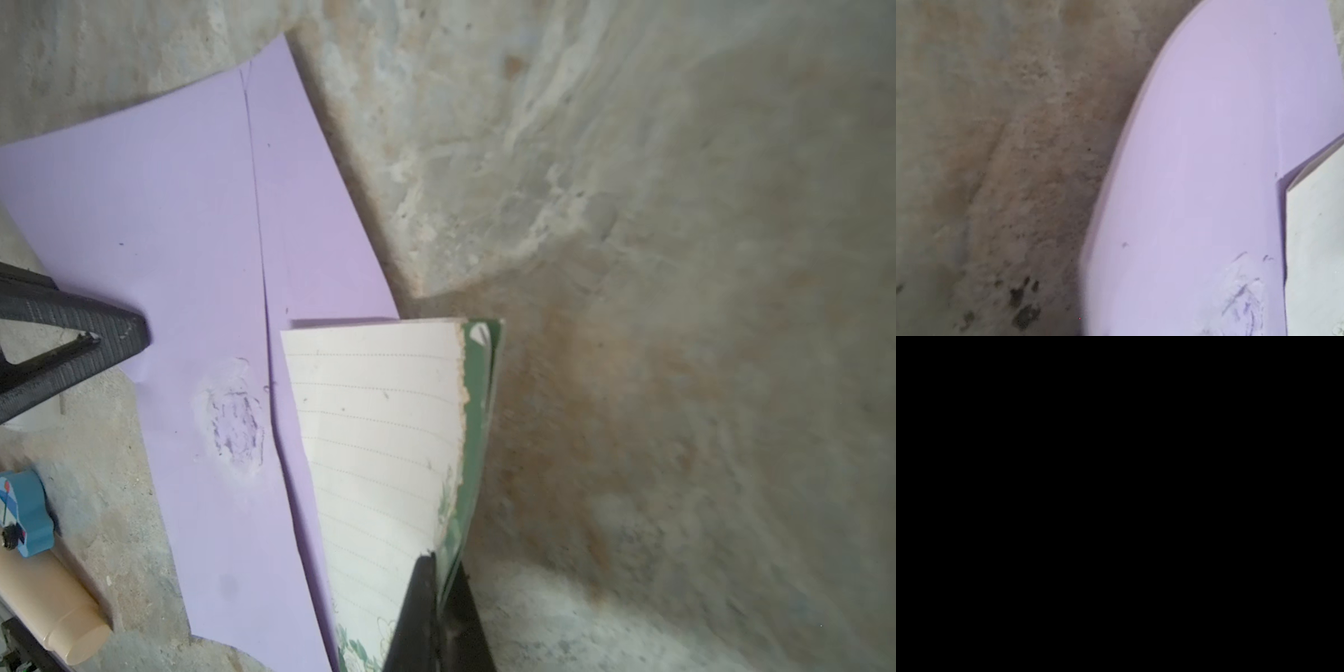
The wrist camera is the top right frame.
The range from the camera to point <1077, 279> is 0.093 meters.
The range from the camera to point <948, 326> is 0.074 meters.
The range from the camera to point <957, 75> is 0.064 meters.
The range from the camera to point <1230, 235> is 0.129 meters.
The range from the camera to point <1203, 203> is 0.116 meters.
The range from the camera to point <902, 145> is 0.061 meters.
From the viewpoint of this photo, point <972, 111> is 0.067 meters away.
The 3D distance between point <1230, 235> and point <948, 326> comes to 0.087 meters.
